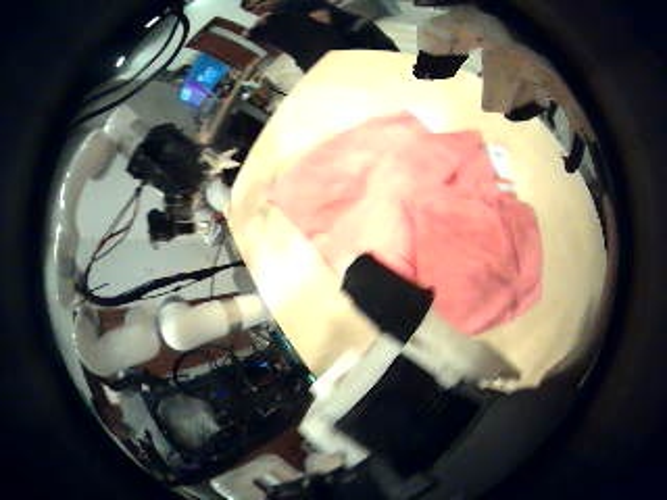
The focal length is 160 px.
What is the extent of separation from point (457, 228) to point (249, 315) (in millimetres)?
480

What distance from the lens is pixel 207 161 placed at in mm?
230

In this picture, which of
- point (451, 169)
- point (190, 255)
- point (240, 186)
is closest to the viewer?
point (451, 169)

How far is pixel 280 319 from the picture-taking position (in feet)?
1.25

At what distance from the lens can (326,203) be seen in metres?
0.25

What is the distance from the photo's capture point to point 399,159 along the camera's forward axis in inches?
8.64

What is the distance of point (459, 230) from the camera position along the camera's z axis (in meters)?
0.16

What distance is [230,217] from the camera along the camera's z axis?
549mm

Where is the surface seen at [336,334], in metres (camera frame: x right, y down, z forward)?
(0.017, 0.178, 0.289)

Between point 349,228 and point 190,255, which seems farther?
point 190,255

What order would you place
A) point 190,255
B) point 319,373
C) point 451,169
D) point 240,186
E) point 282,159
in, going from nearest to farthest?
point 451,169, point 319,373, point 282,159, point 240,186, point 190,255

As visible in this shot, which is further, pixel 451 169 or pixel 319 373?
pixel 319 373

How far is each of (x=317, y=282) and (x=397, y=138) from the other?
306mm

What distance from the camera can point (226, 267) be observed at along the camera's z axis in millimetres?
446

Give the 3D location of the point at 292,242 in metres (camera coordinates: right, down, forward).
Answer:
(-0.081, -0.006, 0.355)

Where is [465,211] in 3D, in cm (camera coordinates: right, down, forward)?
(17.5, -4.3, 15.5)

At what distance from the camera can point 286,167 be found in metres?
0.38

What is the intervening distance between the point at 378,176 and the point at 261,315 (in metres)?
0.45

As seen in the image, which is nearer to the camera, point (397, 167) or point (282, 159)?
point (397, 167)

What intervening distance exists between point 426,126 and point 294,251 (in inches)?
14.17

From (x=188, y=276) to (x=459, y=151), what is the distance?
2.068ft

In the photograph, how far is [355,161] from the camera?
0.24 meters

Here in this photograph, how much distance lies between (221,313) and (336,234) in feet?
1.10
